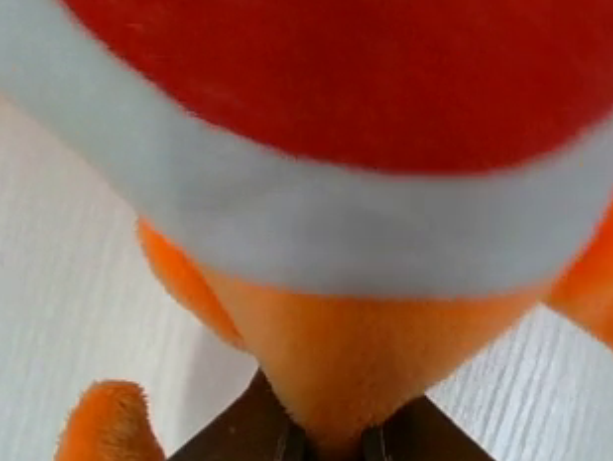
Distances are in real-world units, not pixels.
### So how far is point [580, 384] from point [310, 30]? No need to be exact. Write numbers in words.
Seven inches.

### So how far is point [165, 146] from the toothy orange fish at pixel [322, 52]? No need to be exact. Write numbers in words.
One inch.

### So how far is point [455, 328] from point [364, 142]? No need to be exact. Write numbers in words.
One inch.

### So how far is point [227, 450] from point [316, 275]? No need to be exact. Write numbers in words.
One inch.

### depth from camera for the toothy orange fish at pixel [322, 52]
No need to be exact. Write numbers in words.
Four inches.

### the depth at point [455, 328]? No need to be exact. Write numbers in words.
Four inches.

